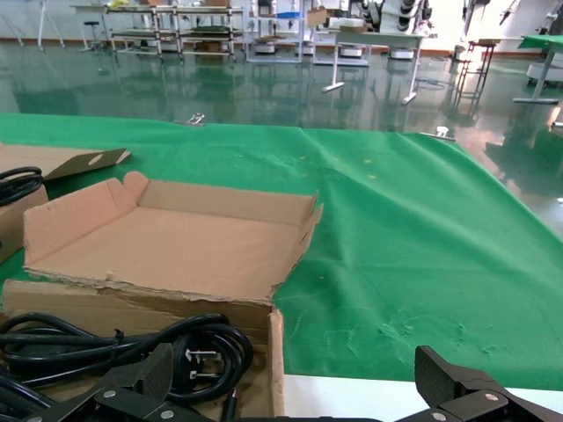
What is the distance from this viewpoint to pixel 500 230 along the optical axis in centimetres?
41.7

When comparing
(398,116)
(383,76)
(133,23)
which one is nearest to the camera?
(398,116)

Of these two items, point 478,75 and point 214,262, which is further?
point 478,75

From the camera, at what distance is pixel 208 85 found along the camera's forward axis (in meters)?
2.988

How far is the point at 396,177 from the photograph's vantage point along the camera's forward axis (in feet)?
1.735

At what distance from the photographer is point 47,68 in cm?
333.7

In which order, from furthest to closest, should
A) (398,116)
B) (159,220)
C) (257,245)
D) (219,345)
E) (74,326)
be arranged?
(398,116), (159,220), (257,245), (74,326), (219,345)

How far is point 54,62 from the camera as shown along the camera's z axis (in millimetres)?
3476

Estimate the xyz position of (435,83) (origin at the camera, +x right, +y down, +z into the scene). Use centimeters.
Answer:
(133.4, -112.7, 300.5)

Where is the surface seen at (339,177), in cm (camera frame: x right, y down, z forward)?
(8.6, -5.3, 52.4)

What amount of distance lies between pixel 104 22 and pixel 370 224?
4035 mm

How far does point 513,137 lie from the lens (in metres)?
2.191

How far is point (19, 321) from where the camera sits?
0.880ft

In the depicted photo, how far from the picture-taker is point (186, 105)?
2.628 metres

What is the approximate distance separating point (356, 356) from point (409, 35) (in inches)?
92.64

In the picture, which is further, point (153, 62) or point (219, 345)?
point (153, 62)

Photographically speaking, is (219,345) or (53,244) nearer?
(219,345)

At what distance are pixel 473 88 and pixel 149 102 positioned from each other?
2731 mm

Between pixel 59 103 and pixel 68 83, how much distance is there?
19.27 inches

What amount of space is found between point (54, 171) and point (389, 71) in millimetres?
3427

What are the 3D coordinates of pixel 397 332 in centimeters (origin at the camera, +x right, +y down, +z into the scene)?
(9.7, 10.3, 29.3)

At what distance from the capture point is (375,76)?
125.50 inches

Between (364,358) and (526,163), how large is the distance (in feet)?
6.937
